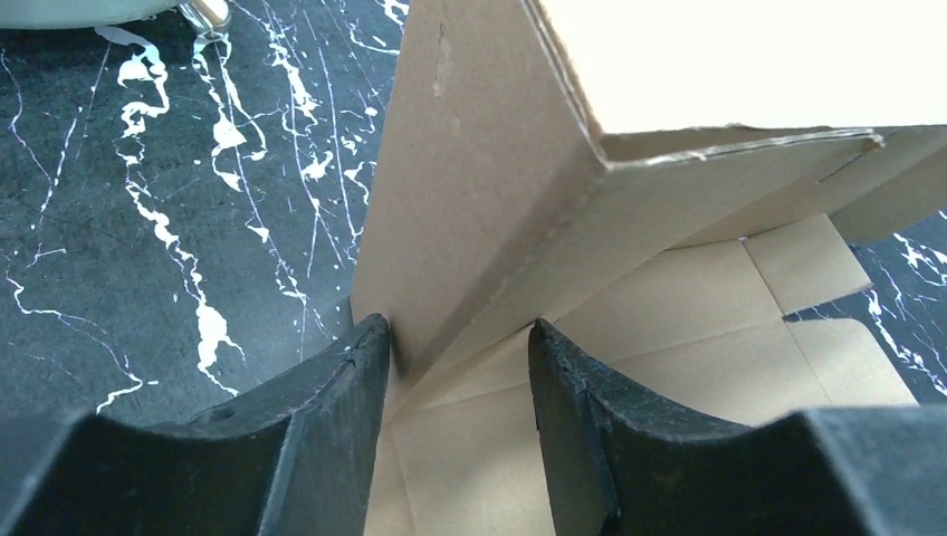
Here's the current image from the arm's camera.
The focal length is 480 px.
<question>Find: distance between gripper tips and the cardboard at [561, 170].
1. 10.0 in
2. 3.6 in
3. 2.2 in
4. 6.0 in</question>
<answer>2</answer>
